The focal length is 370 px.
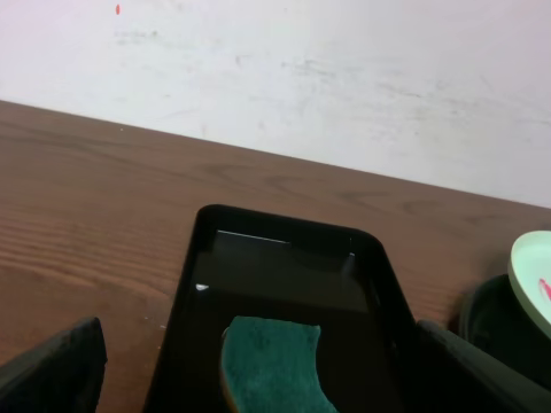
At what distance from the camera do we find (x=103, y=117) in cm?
57.4

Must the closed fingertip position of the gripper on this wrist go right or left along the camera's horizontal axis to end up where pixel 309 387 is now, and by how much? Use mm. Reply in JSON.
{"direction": "right", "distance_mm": 27}

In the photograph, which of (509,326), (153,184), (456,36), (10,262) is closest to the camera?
(10,262)

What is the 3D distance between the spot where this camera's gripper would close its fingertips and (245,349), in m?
0.172

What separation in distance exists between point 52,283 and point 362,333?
0.258 metres

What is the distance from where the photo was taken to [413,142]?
24.15 inches

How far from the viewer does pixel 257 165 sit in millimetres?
559

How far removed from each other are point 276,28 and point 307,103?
117mm

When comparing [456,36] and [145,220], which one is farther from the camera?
[456,36]

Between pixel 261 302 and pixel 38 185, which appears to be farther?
pixel 38 185

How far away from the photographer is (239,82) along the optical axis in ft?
1.817

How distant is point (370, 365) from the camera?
292 millimetres

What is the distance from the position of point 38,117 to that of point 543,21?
28.77 inches

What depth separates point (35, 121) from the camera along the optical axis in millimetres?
521

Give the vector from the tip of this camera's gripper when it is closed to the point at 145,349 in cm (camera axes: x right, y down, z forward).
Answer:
(-8.9, 6.9, 16.9)

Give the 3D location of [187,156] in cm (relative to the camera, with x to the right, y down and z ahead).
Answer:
(-12.7, -7.2, 53.3)

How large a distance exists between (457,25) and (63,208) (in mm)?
557

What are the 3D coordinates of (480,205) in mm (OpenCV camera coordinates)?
(334, -1, 622)

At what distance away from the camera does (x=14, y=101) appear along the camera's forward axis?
555 mm

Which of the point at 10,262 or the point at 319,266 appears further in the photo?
the point at 319,266

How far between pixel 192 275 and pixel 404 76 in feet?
1.426

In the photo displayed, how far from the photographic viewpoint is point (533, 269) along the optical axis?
42.4 cm

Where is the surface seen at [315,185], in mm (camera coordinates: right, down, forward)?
(57, -31, 550)

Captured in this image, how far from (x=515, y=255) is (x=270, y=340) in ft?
1.014

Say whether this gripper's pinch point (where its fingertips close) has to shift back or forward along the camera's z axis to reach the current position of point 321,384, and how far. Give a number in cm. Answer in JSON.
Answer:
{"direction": "forward", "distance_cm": 17.2}

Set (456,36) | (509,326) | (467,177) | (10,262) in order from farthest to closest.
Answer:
(467,177), (456,36), (509,326), (10,262)

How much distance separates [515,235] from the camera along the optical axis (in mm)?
560
